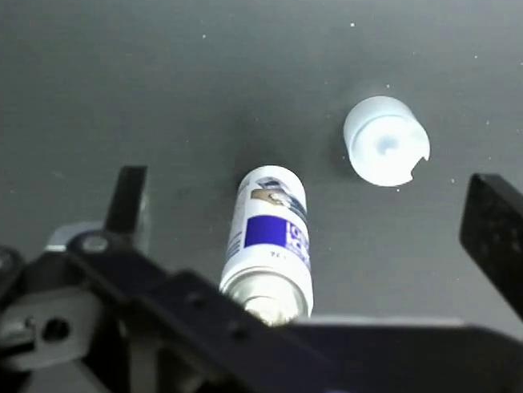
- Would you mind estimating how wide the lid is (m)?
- Approx. 0.059 metres
